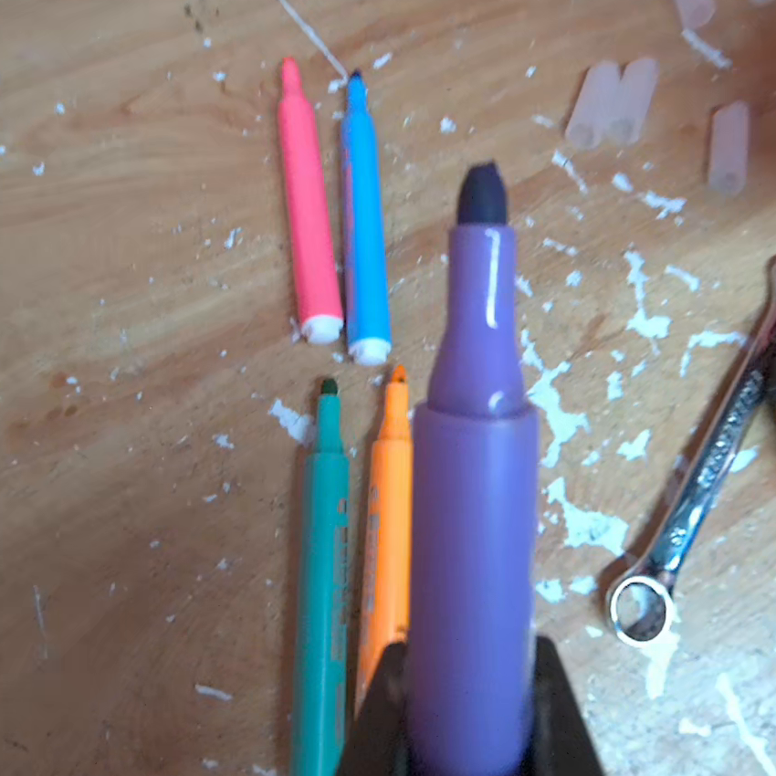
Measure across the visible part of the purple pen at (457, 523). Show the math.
Physical span ≈ 1.4 cm
Opposite edges: (413, 522), (536, 527)
Span in pixels = √((536 - 413)² + (527 - 522)²) = 123 px
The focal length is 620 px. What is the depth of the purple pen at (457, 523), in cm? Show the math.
Distance from the camera = focal length · physical span / span in pixels = 620 · 1.4 / 123 = 7.1 cm
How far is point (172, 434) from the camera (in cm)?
21.4
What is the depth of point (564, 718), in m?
0.078
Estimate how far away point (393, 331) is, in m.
0.237
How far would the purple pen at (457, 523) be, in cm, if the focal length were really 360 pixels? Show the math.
Distance from the camera = focal length · physical span / span in pixels = 360 · 1.4 / 123 = 4.1 cm
